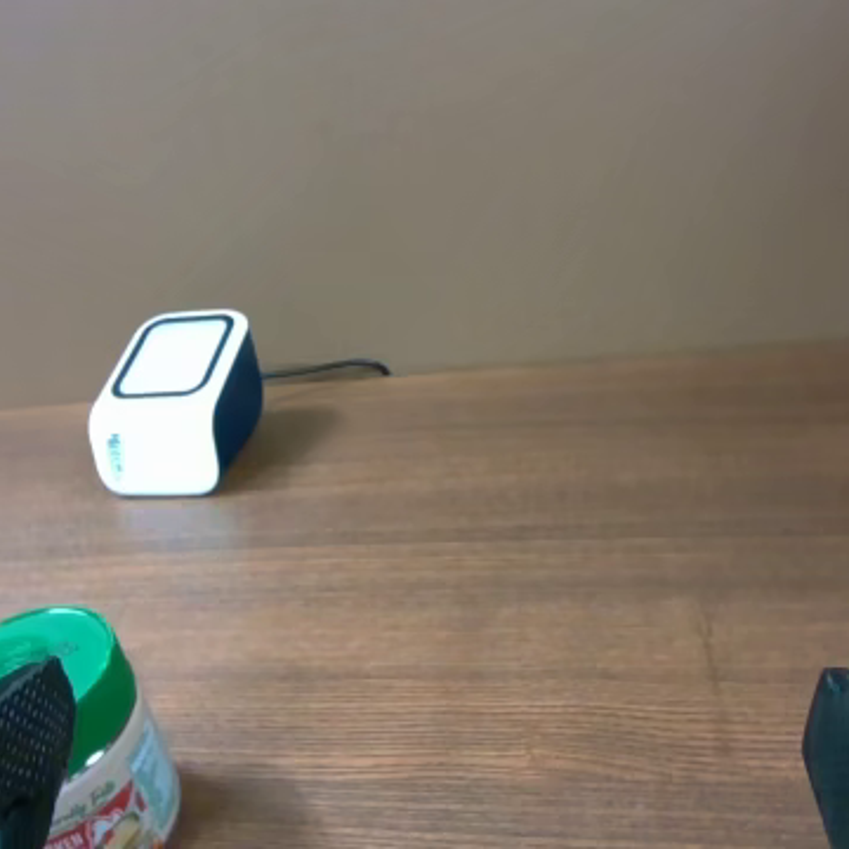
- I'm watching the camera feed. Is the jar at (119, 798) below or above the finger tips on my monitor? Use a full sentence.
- The jar at (119, 798) appears below the finger tips in the frame.
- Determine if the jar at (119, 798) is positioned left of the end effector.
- Yep
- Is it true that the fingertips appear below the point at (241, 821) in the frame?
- Nope.
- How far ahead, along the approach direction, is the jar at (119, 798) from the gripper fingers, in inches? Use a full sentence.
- Measured along the approach axis, the fingertips are short of the jar at (119, 798) by 3.8 in.
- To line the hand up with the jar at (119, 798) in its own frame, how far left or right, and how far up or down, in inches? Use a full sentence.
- The sideways and vertical offset from the gripper's axis to the jar at (119, 798) is 4.0 in to the left and 5.4 in down.
